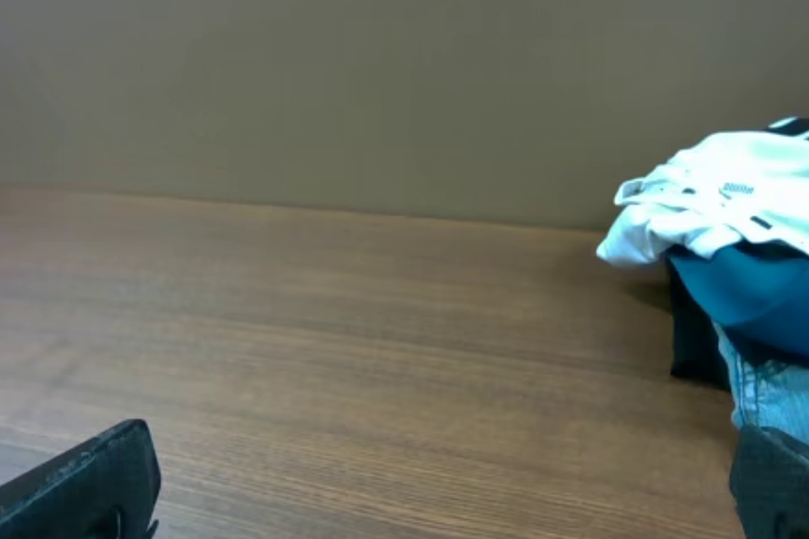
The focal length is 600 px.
How far ahead, along the approach direction, is the blue garment at <782, 298> from the gripper fingers?
[a] 50 millimeters [b] 205 millimeters [c] 101 millimeters
Answer:
[b]
how much to nudge the hand left or right for the blue garment at <782, 298>
[a] right: 172 millimeters [b] left: 172 millimeters
Answer:
[a]
Robot self-check: advance 130 millimeters in gripper direction; still short of the white garment at <761, 187>?
[a] Yes [b] No
Answer:
[a]
